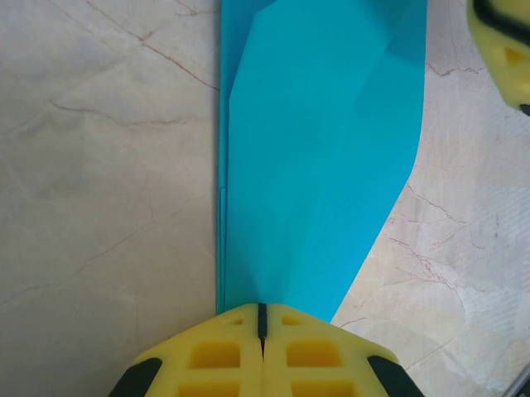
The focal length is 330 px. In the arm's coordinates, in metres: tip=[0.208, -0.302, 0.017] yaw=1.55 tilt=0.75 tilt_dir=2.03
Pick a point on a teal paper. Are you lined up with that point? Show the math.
Teal paper: at (320, 111)
Spot straight below the gripper: (256, 318)
Offset right in the image ≈ 0.024 m
Offset up in the image ≈ 0.061 m
Image right, in the arm's axes = (cos(yaw), sin(yaw)) = (cos(1.55), sin(1.55)) = (0.021, 1.000)
Image up, in the arm's axes = (-sin(yaw), cos(yaw)) = (-1.000, 0.021)
Move = offset right × image right + offset up × image up = 0.024 × (0.021, 1.000) + 0.061 × (-1.000, 0.021) = (-0.060, 0.025) m
Goal = tip + move = (0.208, -0.302) + (-0.060, 0.025) = (0.148, -0.277) m
Distance to move = √((-0.060)² + 0.025²) = 0.065 m
Lined up (within 0.02 m)? 0.065 ≥ 0.02, so no
